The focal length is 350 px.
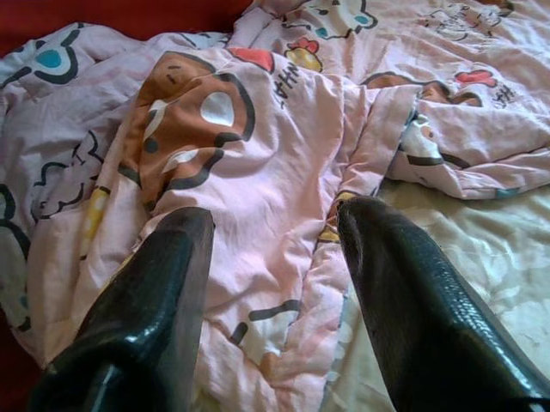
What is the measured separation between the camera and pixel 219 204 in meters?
0.309

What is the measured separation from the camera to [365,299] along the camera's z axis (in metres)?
0.086

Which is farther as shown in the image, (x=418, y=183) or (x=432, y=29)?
(x=432, y=29)

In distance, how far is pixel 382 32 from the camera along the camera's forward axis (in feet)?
2.063

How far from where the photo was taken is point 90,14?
0.441 m

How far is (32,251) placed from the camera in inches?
13.87

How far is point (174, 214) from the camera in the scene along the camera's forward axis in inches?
3.51

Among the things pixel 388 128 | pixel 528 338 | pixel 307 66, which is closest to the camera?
pixel 528 338

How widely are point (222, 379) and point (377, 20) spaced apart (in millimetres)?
673

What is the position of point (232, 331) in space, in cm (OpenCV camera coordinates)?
(-3.7, 11.5, 30.2)

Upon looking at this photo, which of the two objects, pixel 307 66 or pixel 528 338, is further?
pixel 307 66

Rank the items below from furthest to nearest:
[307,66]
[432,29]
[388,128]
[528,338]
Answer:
[432,29]
[307,66]
[388,128]
[528,338]

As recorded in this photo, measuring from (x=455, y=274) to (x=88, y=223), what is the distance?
1.079ft

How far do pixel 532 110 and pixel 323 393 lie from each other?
0.479 meters

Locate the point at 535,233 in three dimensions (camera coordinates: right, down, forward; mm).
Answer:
(293, 35, 378)

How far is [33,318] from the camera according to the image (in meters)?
0.338

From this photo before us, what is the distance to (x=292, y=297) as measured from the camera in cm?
31.6

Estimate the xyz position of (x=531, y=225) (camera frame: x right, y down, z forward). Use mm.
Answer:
(293, 26, 385)

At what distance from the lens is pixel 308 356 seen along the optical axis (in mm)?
290

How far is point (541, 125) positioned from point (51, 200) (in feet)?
1.895

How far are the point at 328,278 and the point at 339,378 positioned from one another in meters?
0.087

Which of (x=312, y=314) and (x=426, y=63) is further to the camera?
(x=426, y=63)

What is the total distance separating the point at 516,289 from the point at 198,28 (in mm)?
618
